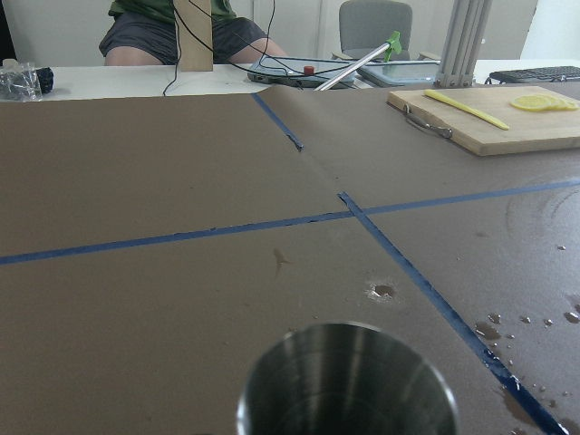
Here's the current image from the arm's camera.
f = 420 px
From the camera's point of view, which is nearer: the surface at column 238, row 75 or the surface at column 563, row 168? The surface at column 563, row 168 is closest.
The surface at column 505, row 378 — depth? The surface at column 505, row 378 sits about 24.5 cm away.
I need to know which is nearer the camera, the surface at column 257, row 305 or the surface at column 468, row 130. Should be the surface at column 257, row 305.
At what distance from the camera does the surface at column 117, row 137 appear? That's 52.1 cm.
Find the distance between the surface at column 117, row 137 and the surface at column 468, row 130. Roughly 45.2 cm in a straight line.
